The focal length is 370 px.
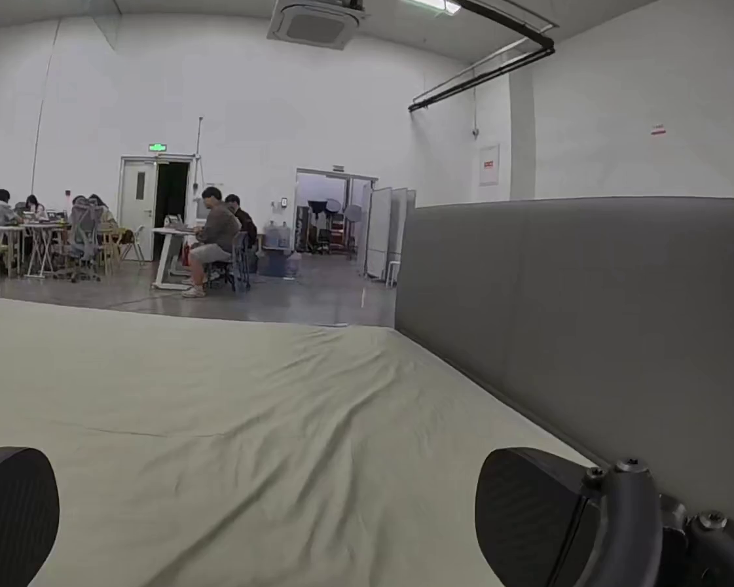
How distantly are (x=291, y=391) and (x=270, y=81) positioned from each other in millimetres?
7305

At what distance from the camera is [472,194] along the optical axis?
8495 millimetres

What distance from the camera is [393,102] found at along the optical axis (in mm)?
7460

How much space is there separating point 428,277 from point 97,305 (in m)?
3.214

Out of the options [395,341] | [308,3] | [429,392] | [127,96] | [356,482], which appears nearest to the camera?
[356,482]

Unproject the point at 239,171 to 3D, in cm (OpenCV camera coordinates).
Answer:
(-236.0, -236.0, 654.6)

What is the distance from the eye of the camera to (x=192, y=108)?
19.528 ft

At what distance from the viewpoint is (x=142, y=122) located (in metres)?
5.616

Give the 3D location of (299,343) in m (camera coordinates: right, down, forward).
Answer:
(-0.223, 0.171, 1.236)

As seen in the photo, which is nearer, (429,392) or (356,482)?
(356,482)

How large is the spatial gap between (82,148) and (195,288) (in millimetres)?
4541

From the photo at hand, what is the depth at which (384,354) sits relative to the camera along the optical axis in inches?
48.41

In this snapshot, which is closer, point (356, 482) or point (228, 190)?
point (356, 482)

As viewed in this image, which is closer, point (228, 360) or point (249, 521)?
point (249, 521)

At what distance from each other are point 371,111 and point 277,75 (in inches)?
83.06

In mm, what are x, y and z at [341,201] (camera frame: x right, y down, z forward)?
(-515, -2004, 7958)

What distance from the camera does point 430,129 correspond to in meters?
7.889

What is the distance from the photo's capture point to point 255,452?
582mm

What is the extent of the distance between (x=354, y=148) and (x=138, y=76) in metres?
4.658

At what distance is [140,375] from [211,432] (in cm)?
30.8

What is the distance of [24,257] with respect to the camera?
385.1cm

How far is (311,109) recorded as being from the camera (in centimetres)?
684.7

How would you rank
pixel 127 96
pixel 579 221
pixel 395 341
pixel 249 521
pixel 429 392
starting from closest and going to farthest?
pixel 249 521, pixel 579 221, pixel 429 392, pixel 395 341, pixel 127 96
